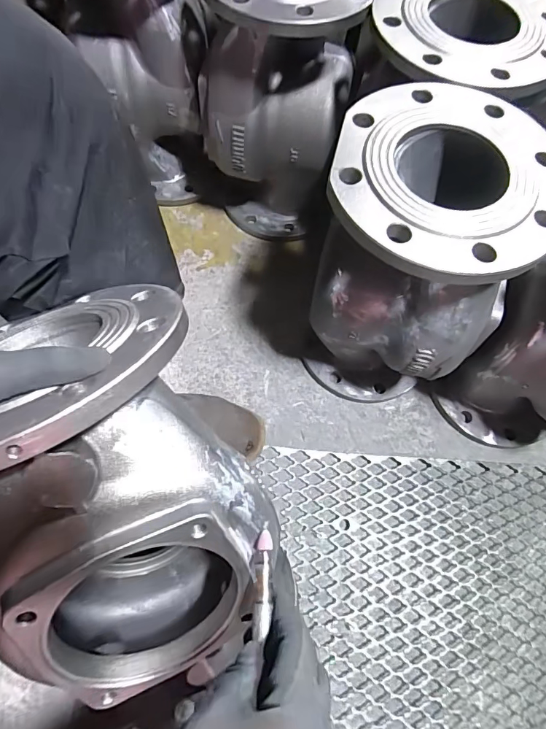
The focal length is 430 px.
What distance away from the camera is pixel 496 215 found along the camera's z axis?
0.34 meters

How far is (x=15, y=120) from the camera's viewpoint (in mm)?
262

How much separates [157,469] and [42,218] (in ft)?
0.62

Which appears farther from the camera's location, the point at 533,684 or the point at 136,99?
the point at 136,99

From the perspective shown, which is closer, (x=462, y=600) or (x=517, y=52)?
(x=517, y=52)

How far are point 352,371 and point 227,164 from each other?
0.36 meters

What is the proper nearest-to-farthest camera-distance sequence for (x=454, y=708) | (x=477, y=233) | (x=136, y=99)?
1. (x=477, y=233)
2. (x=454, y=708)
3. (x=136, y=99)

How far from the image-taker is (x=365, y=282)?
45.2 centimetres

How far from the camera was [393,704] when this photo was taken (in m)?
0.53

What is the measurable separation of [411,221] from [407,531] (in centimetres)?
43.2

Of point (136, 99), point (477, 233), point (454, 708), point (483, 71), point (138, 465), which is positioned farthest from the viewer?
point (136, 99)

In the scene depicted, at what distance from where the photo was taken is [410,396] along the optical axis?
26.15 inches

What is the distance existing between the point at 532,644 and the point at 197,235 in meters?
0.78

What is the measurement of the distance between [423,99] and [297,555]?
0.55 metres

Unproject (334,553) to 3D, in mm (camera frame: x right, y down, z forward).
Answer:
(83, 253, 584)

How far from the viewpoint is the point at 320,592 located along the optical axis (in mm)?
567

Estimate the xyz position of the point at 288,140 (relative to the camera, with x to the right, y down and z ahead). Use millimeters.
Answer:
(21, -307, 576)

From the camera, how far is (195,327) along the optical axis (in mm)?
708

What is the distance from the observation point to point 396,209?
0.34 m

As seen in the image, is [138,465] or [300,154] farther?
[300,154]

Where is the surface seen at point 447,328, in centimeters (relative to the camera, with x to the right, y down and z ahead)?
(17.7, -3.7, 42.6)

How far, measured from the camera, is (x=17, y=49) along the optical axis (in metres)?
0.25

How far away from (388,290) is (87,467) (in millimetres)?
329
